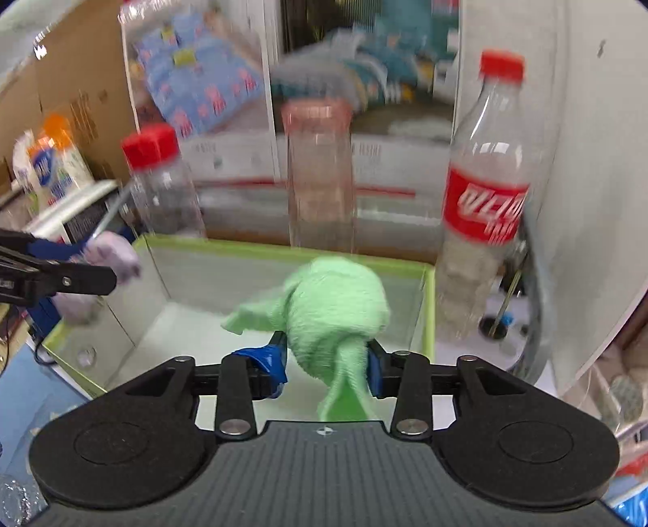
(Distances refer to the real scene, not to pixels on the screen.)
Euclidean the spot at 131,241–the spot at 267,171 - 18.4 centimetres
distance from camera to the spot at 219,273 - 26.6 centimetres
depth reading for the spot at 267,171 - 34.5 centimetres
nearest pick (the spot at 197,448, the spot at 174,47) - The spot at 197,448
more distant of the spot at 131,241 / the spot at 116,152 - The spot at 116,152
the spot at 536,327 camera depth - 15.9 centimetres
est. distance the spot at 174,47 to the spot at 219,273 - 27.8 centimetres
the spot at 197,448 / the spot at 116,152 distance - 51.0 centimetres
